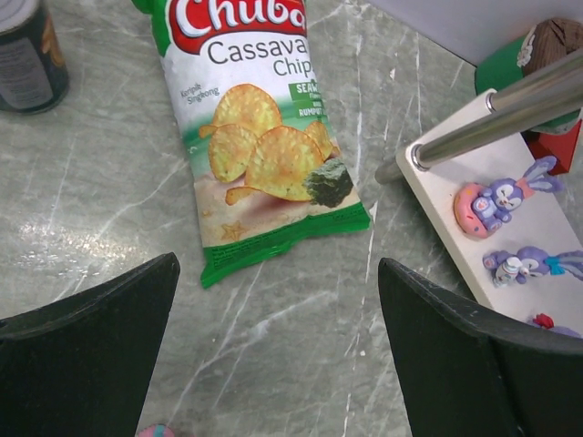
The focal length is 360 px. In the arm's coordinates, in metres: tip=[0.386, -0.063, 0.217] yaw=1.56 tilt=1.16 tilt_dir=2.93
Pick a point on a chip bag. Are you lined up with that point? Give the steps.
Chip bag: pixel (274, 187)
Where the gripper would land, going straight down: (190, 285)
Offset right in the picture ≈ 0.049 m
Offset up in the picture ≈ 0.080 m
Picture right, in the arm's axes = (cos(yaw), sin(yaw)) = (cos(1.56), sin(1.56)) = (0.011, 1.000)
Picture up, in the arm's axes = (-sin(yaw), cos(yaw)) = (-1.000, 0.011)
Move = offset right × picture right + offset up × picture up = 0.049 × (0.011, 1.000) + 0.080 × (-1.000, 0.011) = (-0.079, 0.050) m
Target = tip + move = (0.386, -0.063) + (-0.079, 0.050) = (0.307, -0.013) m
Distance to move = √((-0.079)² + 0.050²) = 0.093 m
Lined up (within 0.02 m)? 0.093 ≥ 0.02, so no
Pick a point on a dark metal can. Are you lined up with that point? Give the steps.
Dark metal can: pixel (33, 68)
Where the gripper would land, going straight down: (190, 285)
Offset right in the picture ≈ -0.132 m
Offset up in the picture ≈ 0.142 m
Picture right, in the arm's axes = (cos(yaw), sin(yaw)) = (cos(1.56), sin(1.56)) = (0.011, 1.000)
Picture up, in the arm's axes = (-sin(yaw), cos(yaw)) = (-1.000, 0.011)
Move = offset right × picture right + offset up × picture up = -0.132 × (0.011, 1.000) + 0.142 × (-1.000, 0.011) = (-0.143, -0.130) m
Target = tip + move = (0.386, -0.063) + (-0.143, -0.130) = (0.243, -0.193) m
Distance to move = √((-0.143)² + (-0.130)²) = 0.193 m
Lined up (within 0.02 m)? 0.193 ≥ 0.02, so no
